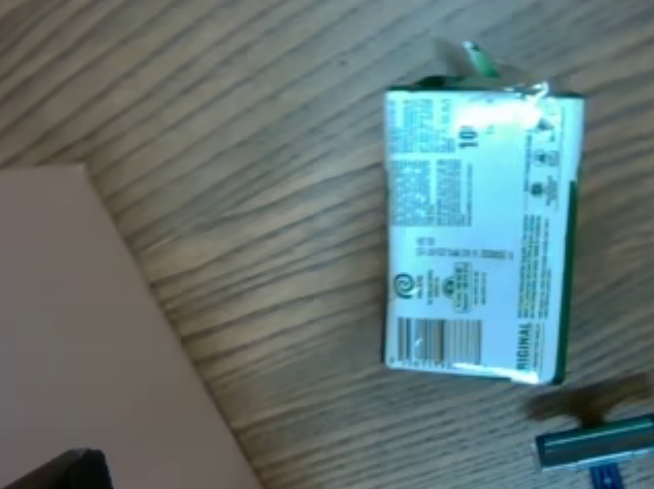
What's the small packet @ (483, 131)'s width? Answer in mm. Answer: 54
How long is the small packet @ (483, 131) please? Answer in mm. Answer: 101
